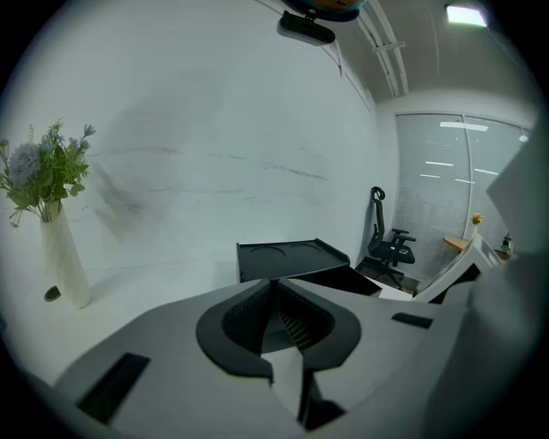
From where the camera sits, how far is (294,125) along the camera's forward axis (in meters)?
0.473

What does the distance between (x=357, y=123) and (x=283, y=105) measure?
0.940m

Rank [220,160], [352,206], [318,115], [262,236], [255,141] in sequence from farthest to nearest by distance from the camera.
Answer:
1. [352,206]
2. [318,115]
3. [262,236]
4. [255,141]
5. [220,160]

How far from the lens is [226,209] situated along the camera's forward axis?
1.228ft

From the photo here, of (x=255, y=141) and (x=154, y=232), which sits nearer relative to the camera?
(x=154, y=232)

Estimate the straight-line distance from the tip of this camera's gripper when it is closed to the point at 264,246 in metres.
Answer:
0.211

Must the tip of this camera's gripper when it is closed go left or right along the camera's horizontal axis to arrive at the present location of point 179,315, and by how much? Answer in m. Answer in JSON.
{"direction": "left", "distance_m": 0.058}

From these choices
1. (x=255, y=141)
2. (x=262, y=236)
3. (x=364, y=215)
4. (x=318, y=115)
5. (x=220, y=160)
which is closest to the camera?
(x=220, y=160)

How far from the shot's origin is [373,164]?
1.342 m

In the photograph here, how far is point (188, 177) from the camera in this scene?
0.961 ft

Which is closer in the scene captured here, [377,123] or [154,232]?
[154,232]

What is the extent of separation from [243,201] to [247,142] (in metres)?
0.190

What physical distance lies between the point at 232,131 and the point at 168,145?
0.604 feet

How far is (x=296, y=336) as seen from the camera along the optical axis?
7.9cm

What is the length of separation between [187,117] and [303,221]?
1.926ft

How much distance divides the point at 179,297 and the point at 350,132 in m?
1.361

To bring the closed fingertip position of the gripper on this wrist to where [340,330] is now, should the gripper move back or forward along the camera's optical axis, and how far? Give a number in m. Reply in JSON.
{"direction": "back", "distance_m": 0.066}

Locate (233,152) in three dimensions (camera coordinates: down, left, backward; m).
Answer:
(-0.196, 0.120, -0.353)

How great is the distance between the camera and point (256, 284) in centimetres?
9.6

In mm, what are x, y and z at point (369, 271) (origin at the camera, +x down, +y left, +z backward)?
(768, -1361, -1535)

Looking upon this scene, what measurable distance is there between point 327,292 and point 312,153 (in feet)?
2.054

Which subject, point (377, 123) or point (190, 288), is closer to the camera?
point (190, 288)

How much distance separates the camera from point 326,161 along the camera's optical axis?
0.652 m

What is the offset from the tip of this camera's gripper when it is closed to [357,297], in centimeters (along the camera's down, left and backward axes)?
(-0.2, -4.5, 4.3)

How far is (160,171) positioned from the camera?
24.7 cm

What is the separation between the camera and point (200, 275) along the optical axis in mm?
353

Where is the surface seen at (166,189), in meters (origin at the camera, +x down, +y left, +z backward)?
(-0.072, 0.267, -0.265)
